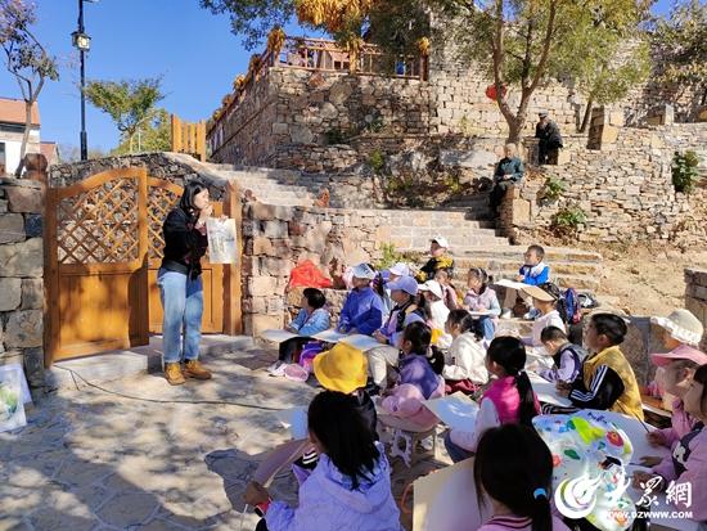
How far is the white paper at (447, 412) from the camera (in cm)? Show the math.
Edge pixels: (425, 405), (477, 405)
Actual size ~ 30.8 cm
Size in the image = 477 - 425 = 52 px
Focal length ~ 520 px
Depth = focal length * actual size / size in the image = 520 * 30.8 / 52 = 308.0 cm
